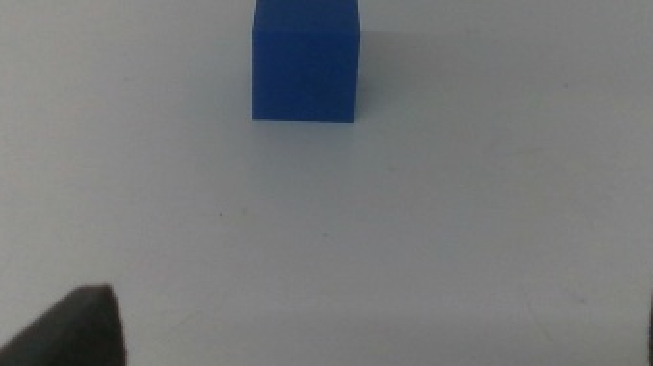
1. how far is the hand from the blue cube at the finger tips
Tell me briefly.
The blue cube is located 30.2 centimetres from the end effector's fingertips.
